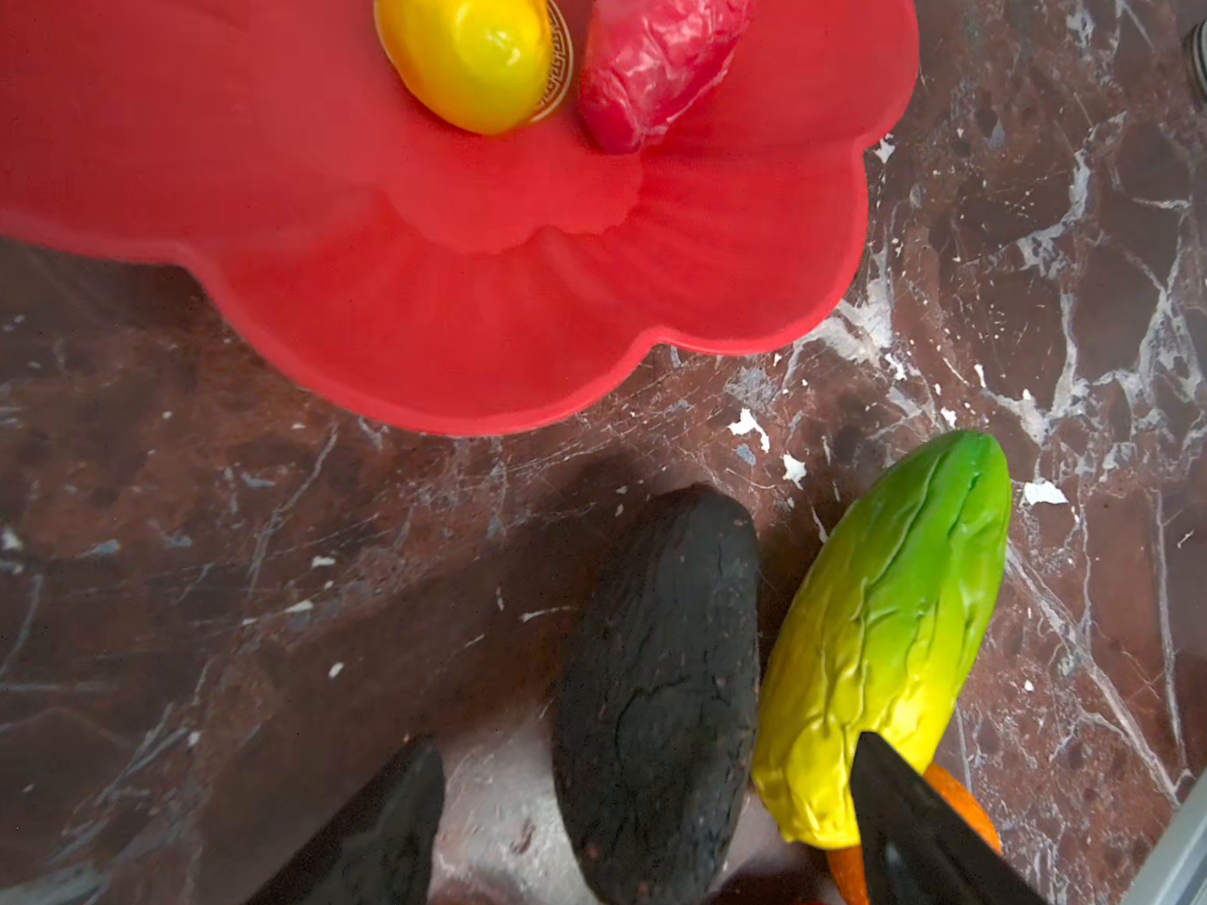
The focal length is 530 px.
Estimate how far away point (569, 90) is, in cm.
17.5
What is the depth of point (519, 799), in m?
0.145
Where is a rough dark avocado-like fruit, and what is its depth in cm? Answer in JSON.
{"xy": [657, 695], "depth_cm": 11.2}
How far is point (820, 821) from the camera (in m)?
0.137
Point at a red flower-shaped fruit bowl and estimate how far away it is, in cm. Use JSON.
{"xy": [454, 277], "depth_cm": 14.7}
